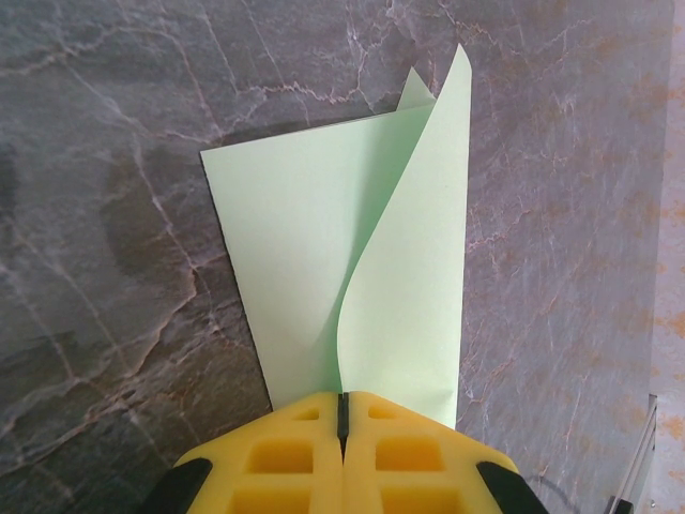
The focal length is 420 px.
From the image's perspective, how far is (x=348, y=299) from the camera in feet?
0.32

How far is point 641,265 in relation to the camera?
0.40m

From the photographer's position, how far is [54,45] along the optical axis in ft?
0.18

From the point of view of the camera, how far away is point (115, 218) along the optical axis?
0.06 m

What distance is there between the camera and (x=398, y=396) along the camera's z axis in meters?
0.12

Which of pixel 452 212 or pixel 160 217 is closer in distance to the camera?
pixel 160 217

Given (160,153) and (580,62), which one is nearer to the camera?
(160,153)

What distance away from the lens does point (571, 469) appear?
264 millimetres

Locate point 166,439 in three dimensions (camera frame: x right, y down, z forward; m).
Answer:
(-0.029, 0.030, 0.070)

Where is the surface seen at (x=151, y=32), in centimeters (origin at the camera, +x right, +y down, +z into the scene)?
(-2.8, -3.4, 6.4)

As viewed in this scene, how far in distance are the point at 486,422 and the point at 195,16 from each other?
0.16 metres

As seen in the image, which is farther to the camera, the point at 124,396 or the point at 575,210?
the point at 575,210

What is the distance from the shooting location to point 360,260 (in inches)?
3.91

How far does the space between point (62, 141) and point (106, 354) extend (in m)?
0.03

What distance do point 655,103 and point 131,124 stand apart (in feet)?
1.59

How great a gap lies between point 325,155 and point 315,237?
0.058ft

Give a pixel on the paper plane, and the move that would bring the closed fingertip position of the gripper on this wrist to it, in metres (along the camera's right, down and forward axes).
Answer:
(353, 246), offset (0.003, -0.037, 0.004)

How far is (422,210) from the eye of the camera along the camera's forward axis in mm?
117
